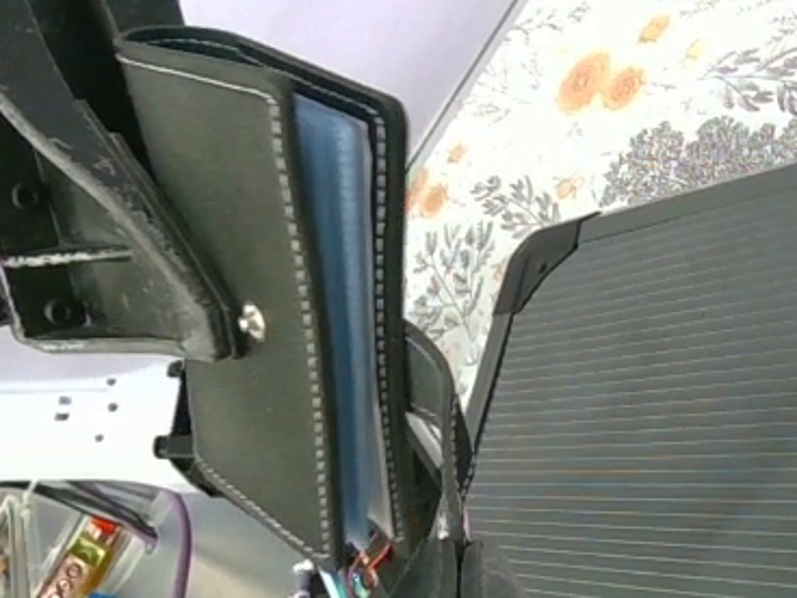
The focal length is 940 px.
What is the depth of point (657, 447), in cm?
31.4
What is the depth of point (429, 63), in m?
0.78
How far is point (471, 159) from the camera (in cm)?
65.9
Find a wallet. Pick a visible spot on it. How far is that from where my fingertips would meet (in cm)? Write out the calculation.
Where the fingertips would meet: pixel (460, 555), depth ≈ 14.9 cm
Wallet: pixel (276, 141), depth ≈ 15.8 cm
Forward = object depth − fingertip depth = 15.8 − 14.9 = 0.9 cm
Right of the fingertips ≈ -3.1 cm
Down from the fingertips ≈ -6.9 cm
Total distance = √(forward² + right² + down²) = √(0.9² + (-3.1)² + (-6.9)²) = 7.6 cm
